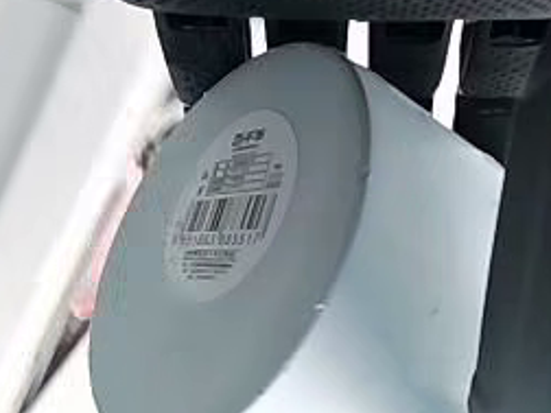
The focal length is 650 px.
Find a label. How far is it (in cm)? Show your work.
Location: (228, 215)
Endpoints: (188, 290), (281, 117)
Apparent size = √((281 - 188)² + (290 - 117)²) = 196 px
Physical size ≈ 3.0 cm
Depth = focal length × physical size / apparent size = 650 × 3.0 / 196 = 9.9 cm
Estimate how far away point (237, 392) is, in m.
0.081
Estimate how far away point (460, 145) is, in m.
0.096
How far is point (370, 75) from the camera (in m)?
0.099
